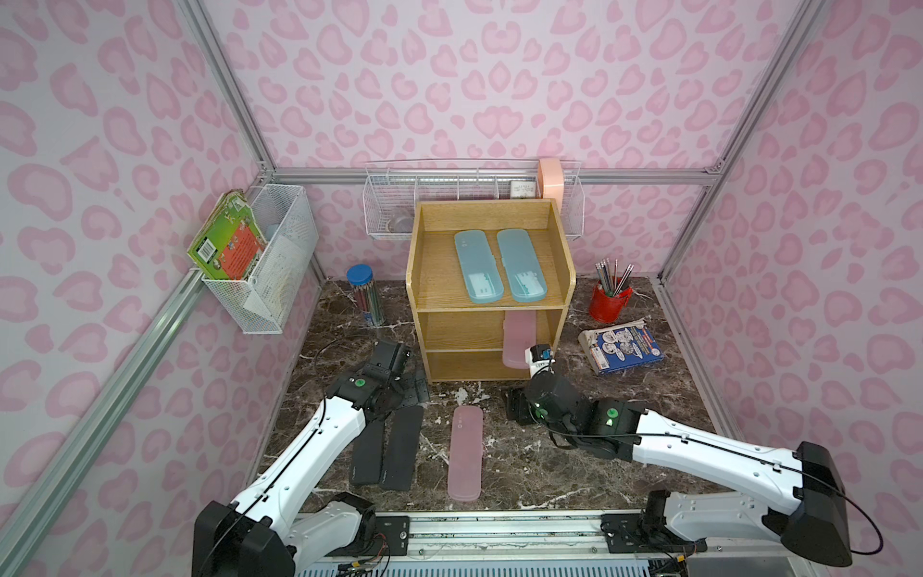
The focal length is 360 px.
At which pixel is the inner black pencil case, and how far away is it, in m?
(402, 442), 0.868 m
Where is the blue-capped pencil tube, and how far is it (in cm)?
(360, 277), 96.6 cm
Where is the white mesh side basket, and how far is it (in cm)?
(263, 302), 74.0 cm
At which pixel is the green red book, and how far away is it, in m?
(229, 244), 0.730 m
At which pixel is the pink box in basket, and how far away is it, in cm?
(552, 169), 84.7 cm
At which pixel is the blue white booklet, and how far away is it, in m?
(611, 349), 1.019 m
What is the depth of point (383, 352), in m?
0.63
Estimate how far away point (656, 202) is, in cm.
106.5
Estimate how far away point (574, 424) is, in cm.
54.4
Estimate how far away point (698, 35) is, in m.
0.76
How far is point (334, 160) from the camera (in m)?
0.95
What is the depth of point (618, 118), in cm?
88.7
